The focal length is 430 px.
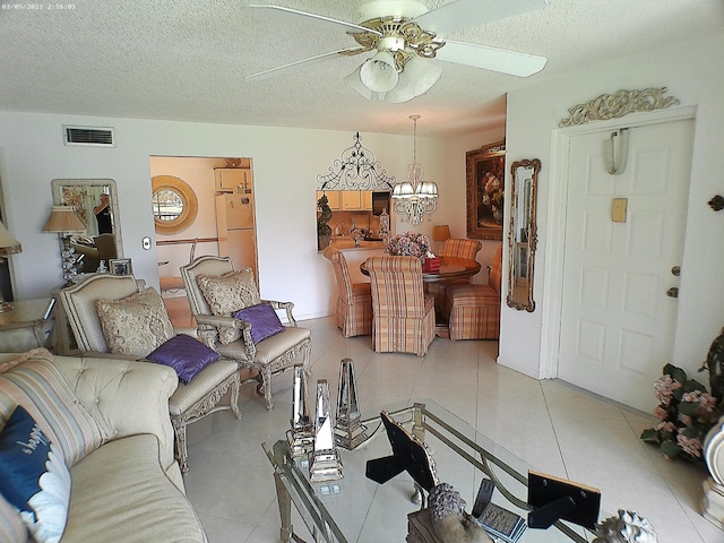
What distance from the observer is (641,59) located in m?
2.68

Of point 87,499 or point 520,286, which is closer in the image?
point 87,499

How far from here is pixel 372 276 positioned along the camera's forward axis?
4168mm

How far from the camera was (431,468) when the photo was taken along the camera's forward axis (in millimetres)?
1522

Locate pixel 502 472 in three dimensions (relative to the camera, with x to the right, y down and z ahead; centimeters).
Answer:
(60, 85, 182)

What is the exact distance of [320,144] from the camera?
5355 millimetres

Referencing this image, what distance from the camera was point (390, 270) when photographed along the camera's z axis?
160 inches

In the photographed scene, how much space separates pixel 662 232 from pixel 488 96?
1815 millimetres

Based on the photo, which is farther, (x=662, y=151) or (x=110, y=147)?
(x=110, y=147)

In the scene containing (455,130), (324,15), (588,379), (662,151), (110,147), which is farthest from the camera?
(455,130)

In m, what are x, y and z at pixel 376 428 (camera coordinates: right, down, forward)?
(0.07, 0.77, 2.10)

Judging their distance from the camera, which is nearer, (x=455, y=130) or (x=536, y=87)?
(x=536, y=87)

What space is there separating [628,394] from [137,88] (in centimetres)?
425

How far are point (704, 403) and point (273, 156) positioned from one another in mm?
4522

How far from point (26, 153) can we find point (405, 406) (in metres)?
4.13

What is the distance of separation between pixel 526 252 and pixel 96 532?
10.9 feet

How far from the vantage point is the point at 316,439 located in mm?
1812

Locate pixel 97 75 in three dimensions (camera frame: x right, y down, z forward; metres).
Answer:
(-1.76, -1.31, 2.85)

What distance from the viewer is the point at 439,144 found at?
6277 mm

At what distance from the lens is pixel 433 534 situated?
1259 mm

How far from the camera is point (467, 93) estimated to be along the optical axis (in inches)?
142

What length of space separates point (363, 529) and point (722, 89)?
9.47ft

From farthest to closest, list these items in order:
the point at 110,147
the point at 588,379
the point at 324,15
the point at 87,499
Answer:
the point at 110,147 > the point at 588,379 > the point at 324,15 > the point at 87,499
